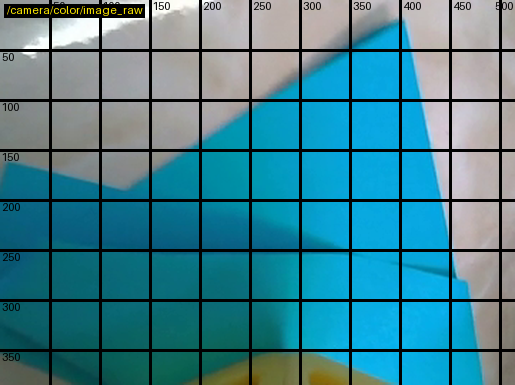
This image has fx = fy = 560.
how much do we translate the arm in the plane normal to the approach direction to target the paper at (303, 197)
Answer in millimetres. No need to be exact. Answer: right: 3, up: 29
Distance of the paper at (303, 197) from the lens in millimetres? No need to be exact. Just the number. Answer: 89
